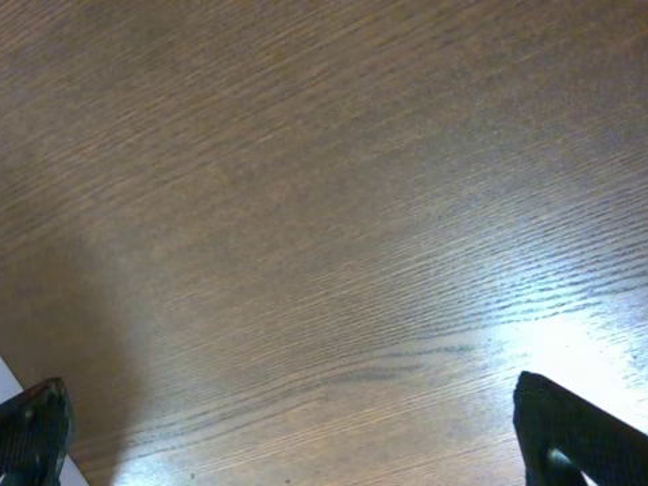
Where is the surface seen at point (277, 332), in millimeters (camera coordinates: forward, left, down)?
(277, 30, 57)

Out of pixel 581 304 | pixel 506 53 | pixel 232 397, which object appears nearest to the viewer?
pixel 506 53

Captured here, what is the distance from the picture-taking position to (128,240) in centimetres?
25.9

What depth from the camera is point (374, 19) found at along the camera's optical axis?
0.225 m

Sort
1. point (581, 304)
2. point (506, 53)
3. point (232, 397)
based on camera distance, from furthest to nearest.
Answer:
point (232, 397) > point (581, 304) > point (506, 53)

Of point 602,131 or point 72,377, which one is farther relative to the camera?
point 72,377

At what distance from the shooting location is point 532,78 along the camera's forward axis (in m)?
0.234

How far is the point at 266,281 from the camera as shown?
0.267m

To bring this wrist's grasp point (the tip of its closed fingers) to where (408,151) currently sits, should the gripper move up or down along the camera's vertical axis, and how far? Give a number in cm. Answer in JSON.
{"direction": "up", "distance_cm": 8.4}

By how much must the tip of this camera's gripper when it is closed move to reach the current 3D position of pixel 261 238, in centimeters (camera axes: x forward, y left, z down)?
(16.5, 2.8, -3.7)

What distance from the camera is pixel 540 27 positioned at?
227 millimetres

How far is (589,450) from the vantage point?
0.073 m

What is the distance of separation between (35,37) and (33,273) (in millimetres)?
143

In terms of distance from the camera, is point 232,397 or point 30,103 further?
point 232,397

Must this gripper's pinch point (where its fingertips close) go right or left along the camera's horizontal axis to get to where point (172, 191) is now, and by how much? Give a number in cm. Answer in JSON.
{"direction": "left", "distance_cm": 8.0}

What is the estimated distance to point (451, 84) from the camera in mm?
235

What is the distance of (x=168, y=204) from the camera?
9.96 inches

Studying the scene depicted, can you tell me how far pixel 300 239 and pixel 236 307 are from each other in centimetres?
6.0

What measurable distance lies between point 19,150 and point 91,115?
0.170 ft

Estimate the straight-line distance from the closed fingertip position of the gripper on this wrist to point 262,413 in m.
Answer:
0.219

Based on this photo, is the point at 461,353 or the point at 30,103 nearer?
the point at 30,103

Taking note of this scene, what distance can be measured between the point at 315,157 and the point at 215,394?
0.172m

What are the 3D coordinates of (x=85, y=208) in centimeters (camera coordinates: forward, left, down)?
(25.3, 14.5, -2.1)

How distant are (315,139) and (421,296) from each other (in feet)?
0.369

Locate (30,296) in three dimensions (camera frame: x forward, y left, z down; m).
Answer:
(0.270, 0.194, 0.035)

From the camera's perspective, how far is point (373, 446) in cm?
30.3

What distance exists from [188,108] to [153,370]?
0.173 meters
